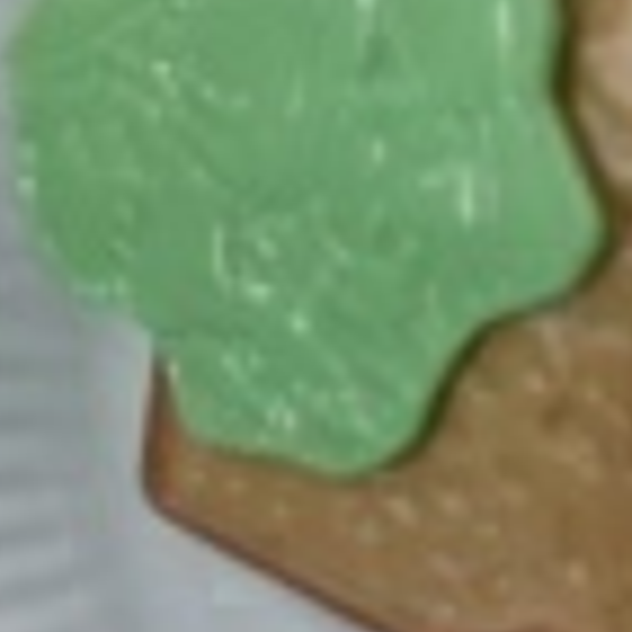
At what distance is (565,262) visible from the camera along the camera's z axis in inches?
4.54

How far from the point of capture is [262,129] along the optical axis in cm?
13.4

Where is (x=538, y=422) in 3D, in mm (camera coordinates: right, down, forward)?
(20, 10, 123)

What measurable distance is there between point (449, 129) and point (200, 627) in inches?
3.36

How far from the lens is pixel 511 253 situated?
0.389ft

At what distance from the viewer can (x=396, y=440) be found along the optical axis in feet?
0.427

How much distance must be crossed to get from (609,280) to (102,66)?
6.1 centimetres

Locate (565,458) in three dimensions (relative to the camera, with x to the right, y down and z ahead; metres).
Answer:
(0.023, 0.013, 0.122)

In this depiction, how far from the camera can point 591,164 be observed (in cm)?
11.6

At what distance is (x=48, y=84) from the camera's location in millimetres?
150

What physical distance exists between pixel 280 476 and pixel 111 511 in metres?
0.045

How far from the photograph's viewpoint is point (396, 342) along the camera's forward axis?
12.8 cm

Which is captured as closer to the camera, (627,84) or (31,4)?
(627,84)

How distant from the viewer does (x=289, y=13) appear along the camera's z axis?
13.1cm

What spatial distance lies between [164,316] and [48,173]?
0.021 meters

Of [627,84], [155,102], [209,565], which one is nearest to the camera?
[627,84]

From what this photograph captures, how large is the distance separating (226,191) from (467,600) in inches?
1.88

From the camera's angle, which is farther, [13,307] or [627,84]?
[13,307]

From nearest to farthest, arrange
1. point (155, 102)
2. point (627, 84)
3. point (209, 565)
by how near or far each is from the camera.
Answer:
1. point (627, 84)
2. point (155, 102)
3. point (209, 565)

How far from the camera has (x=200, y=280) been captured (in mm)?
142

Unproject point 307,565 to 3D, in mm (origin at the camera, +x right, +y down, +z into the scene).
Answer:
(-1, 27, 144)

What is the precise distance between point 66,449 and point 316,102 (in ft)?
0.236
